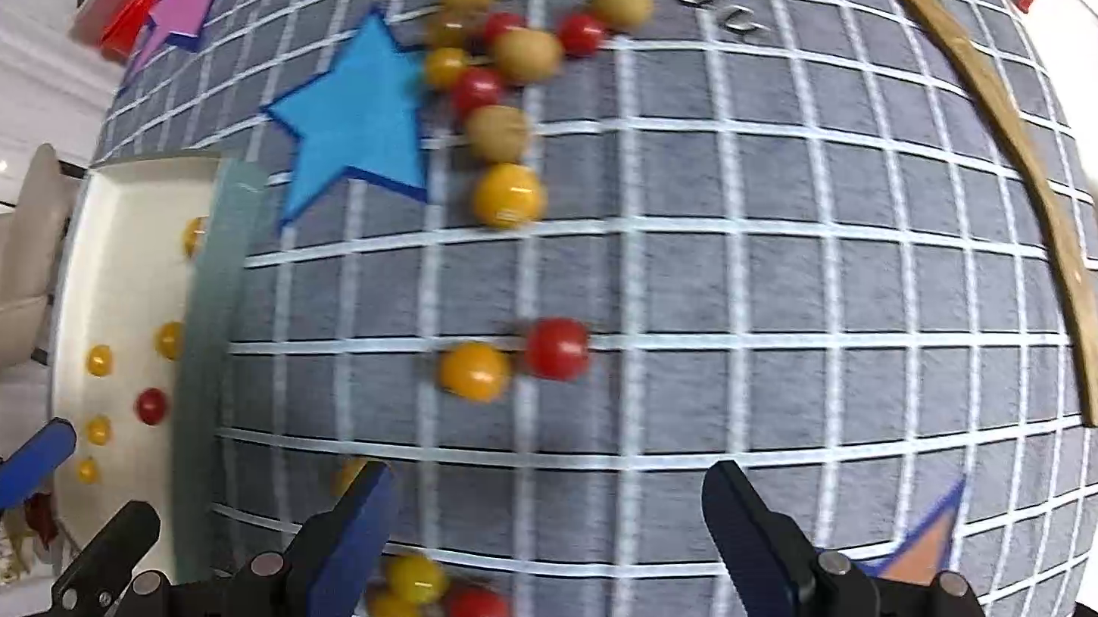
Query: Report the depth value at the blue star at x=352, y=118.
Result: Somewhere near 19.3 centimeters.
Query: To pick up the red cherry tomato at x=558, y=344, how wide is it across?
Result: About 2.1 centimeters across.
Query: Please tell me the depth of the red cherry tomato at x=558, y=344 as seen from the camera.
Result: 15.4 centimeters from the camera.
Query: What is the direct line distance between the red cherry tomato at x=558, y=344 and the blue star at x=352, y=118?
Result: Around 15.3 centimeters, point to point.
